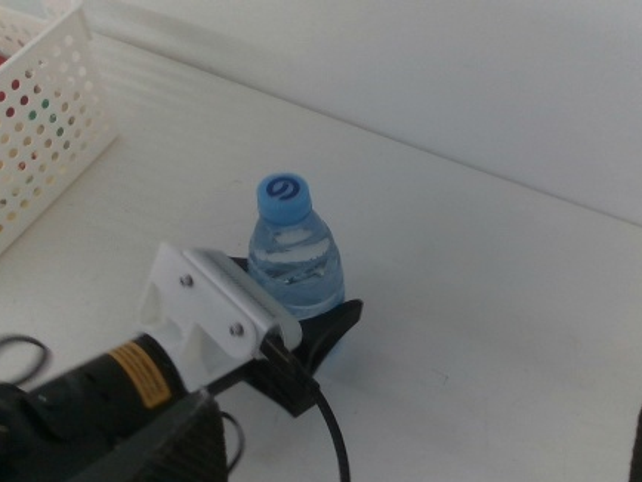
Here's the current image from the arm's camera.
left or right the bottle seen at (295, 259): left
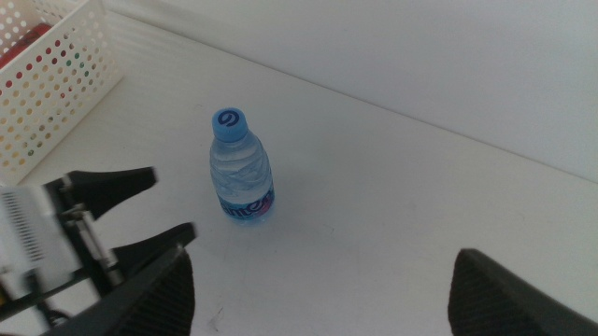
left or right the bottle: left
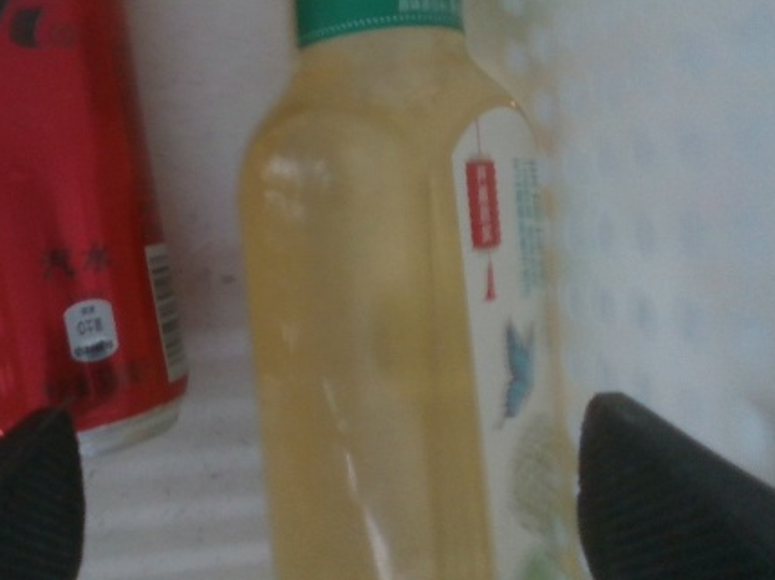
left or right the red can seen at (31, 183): left
